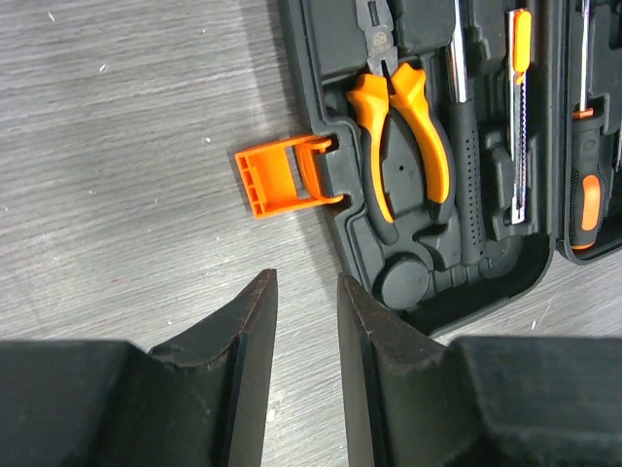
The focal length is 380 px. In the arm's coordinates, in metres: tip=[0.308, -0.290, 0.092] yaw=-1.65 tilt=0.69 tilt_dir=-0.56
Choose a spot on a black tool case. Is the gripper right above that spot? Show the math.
Black tool case: pixel (415, 274)
Spot straight below the gripper: (260, 229)
Gap right in the picture ~ 0.094 m
Gap up in the picture ~ -0.033 m
Picture right, in the arm's axes = (cos(yaw), sin(yaw)) = (cos(-1.65), sin(-1.65)) = (-0.079, -0.997)
Picture up, in the arm's axes = (-sin(yaw), cos(yaw)) = (0.997, -0.079)
Move = gap right * picture right + gap up * picture up = 0.094 * (-0.079, -0.997) + (-0.033) * (0.997, -0.079) = (-0.040, -0.091) m
Target = tip + move = (0.308, -0.290) + (-0.040, -0.091) = (0.268, -0.381) m
Distance to move = sqrt((-0.040)**2 + (-0.091)**2) = 0.099 m
Lined up (within 0.02 m)? 0.099 >= 0.02, so no
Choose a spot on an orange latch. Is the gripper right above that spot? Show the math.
Orange latch: pixel (264, 167)
Spot straight below the gripper: (260, 229)
Gap right in the picture ~ 0.001 m
Gap up in the picture ~ 0.036 m
Picture right, in the arm's axes = (cos(yaw), sin(yaw)) = (cos(-1.65), sin(-1.65)) = (-0.079, -0.997)
Picture up, in the arm's axes = (-sin(yaw), cos(yaw)) = (0.997, -0.079)
Move = gap right * picture right + gap up * picture up = 0.001 * (-0.079, -0.997) + 0.036 * (0.997, -0.079) = (0.036, -0.004) m
Target = tip + move = (0.308, -0.290) + (0.036, -0.004) = (0.344, -0.294) m
Distance to move = sqrt(0.036**2 + (-0.004)**2) = 0.036 m
Lined up (within 0.02 m)? 0.036 >= 0.02, so no
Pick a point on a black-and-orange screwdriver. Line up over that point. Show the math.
Black-and-orange screwdriver: pixel (586, 175)
Spot straight below the gripper: (260, 229)
Gap right in the picture ~ 0.209 m
Gap up in the picture ~ 0.029 m
Picture right, in the arm's axes = (cos(yaw), sin(yaw)) = (cos(-1.65), sin(-1.65)) = (-0.079, -0.997)
Picture up, in the arm's axes = (-sin(yaw), cos(yaw)) = (0.997, -0.079)
Move = gap right * picture right + gap up * picture up = 0.209 * (-0.079, -0.997) + 0.029 * (0.997, -0.079) = (0.012, -0.211) m
Target = tip + move = (0.308, -0.290) + (0.012, -0.211) = (0.320, -0.501) m
Distance to move = sqrt(0.012**2 + (-0.211)**2) = 0.211 m
Lined up to begin with (within 0.02 m)? 0.211 >= 0.02, so no
